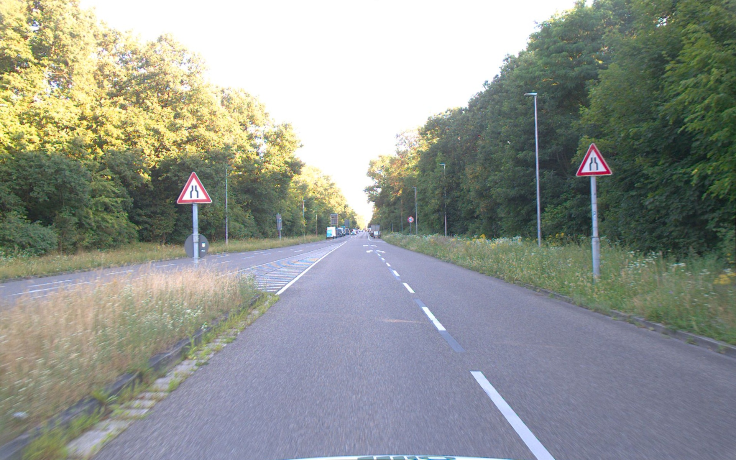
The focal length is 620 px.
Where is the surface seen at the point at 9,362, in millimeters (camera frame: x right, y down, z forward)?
(-3150, 1120, 5352)

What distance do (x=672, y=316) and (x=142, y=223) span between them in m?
53.1

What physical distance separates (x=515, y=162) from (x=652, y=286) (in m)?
26.2

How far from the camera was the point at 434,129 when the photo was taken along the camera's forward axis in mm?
79065

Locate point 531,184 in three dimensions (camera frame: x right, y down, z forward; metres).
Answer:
(9.59, -2.39, 37.62)

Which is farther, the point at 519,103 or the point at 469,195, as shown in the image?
the point at 469,195

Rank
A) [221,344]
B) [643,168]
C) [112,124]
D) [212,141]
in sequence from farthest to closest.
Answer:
[212,141]
[112,124]
[643,168]
[221,344]

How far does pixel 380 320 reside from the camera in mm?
10798

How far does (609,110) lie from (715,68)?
33.3ft

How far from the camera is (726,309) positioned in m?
9.56

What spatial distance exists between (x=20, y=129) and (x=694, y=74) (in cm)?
3912

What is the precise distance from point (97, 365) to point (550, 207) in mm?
30651

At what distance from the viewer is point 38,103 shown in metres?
43.1

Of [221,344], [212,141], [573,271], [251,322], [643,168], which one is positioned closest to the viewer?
[221,344]

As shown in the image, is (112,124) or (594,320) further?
(112,124)

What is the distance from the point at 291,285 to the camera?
17520mm

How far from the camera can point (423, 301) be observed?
1368 centimetres

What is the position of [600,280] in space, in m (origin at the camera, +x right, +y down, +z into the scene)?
(5.13, 1.17, 14.04)

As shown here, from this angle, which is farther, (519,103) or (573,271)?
(519,103)

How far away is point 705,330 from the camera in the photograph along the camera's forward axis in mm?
9102

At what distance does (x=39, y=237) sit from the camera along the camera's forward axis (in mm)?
38397

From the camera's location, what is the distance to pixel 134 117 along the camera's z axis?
50847 millimetres

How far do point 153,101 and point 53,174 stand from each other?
55.1 ft
